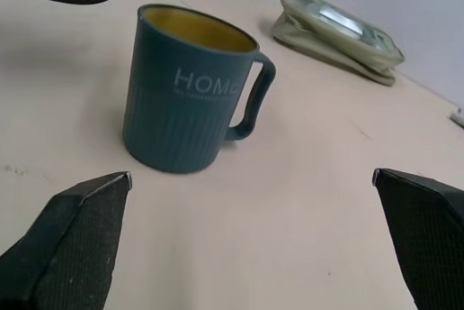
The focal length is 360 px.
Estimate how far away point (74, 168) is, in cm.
22.5
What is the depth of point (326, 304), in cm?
20.0
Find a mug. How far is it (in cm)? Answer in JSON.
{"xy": [192, 89], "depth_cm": 21.0}
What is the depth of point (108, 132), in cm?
26.5
